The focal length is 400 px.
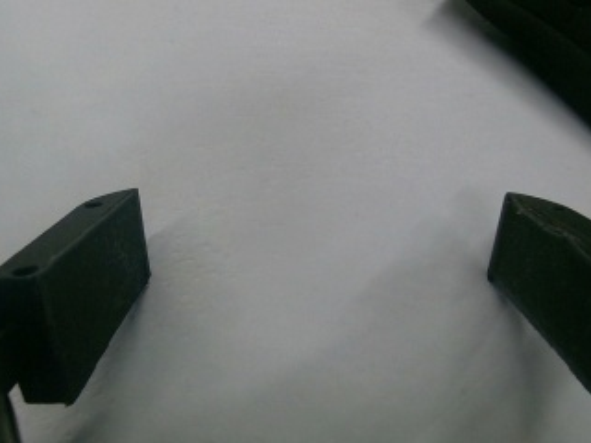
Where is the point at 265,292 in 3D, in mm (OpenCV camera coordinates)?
(-8, 18, 100)

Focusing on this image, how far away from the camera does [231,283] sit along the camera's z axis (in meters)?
0.100

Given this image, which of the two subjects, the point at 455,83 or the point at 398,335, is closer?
the point at 398,335

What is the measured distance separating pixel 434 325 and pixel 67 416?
86 mm

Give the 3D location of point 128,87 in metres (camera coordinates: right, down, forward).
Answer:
(-0.053, -0.042, 0.125)

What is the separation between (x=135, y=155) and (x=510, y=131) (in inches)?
4.51

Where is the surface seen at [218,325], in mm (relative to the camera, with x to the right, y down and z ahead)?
(-18, 25, 96)

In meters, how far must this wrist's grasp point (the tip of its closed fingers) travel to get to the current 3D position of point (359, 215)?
0.012

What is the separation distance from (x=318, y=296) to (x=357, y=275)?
0.038ft

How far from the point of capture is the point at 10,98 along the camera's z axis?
0.121 meters

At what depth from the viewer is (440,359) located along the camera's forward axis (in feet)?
0.312

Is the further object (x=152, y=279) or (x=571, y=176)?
(x=571, y=176)

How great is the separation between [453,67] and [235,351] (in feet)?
0.375

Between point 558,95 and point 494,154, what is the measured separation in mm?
37

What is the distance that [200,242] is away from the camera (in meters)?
0.104

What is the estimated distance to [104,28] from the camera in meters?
0.135

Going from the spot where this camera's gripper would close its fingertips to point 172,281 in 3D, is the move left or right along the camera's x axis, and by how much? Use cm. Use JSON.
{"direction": "left", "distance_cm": 4.0}

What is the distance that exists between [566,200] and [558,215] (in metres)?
0.040

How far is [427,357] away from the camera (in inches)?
3.74

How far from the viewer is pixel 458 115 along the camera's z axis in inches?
5.01

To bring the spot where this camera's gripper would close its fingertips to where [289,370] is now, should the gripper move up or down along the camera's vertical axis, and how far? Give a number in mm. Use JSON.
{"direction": "down", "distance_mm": 28}

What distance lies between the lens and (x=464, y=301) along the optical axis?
0.333ft

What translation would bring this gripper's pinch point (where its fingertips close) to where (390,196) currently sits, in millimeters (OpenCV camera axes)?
(17, -14, 1)

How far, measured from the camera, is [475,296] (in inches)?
4.03

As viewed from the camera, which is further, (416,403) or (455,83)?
(455,83)
